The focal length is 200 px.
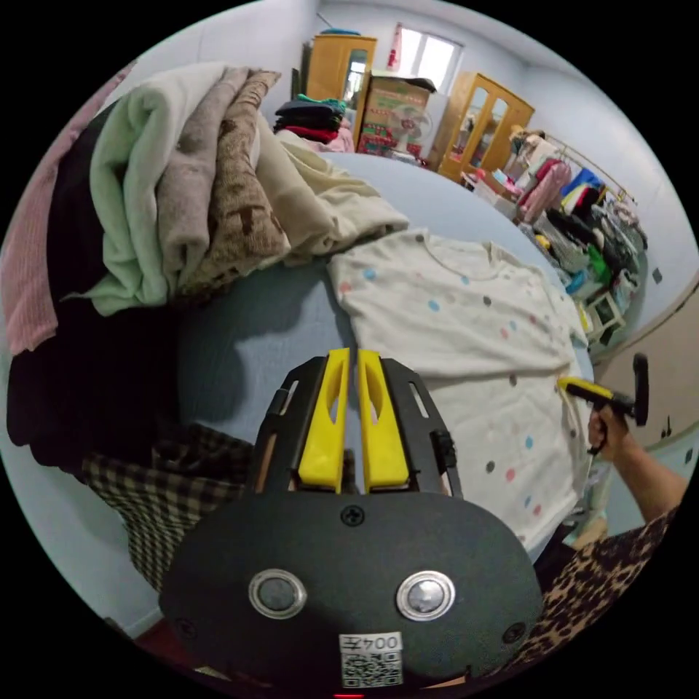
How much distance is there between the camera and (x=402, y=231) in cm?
39.1

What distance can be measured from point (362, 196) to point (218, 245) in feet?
1.170

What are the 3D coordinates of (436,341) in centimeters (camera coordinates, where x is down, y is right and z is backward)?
(-2.3, 12.4, -28.4)

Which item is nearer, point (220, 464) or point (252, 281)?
point (220, 464)

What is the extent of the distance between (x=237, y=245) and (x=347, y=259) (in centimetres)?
20.7

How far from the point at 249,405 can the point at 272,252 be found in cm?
17.9

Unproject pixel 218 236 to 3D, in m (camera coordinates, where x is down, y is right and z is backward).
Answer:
(-0.096, -0.106, -0.127)

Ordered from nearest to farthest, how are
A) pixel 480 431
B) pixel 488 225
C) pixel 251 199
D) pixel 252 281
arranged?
pixel 251 199 → pixel 480 431 → pixel 252 281 → pixel 488 225

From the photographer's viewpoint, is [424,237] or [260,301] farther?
[424,237]

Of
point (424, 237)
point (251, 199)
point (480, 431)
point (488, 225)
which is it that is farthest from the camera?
point (488, 225)

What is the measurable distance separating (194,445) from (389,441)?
172 millimetres

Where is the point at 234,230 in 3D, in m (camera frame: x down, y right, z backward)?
(-0.097, -0.090, -0.126)

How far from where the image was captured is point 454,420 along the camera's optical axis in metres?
0.250

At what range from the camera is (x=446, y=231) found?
42.4cm

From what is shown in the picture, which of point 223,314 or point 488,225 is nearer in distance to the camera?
point 223,314

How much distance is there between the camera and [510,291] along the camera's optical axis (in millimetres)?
365

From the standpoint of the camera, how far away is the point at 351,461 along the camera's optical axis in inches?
7.60

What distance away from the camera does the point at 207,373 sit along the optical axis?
0.787 ft

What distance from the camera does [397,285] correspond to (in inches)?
12.10

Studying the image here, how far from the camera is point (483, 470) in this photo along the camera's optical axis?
0.226 metres

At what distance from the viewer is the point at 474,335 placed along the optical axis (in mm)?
300

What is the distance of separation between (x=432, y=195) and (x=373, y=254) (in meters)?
0.432

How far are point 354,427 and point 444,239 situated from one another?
441mm
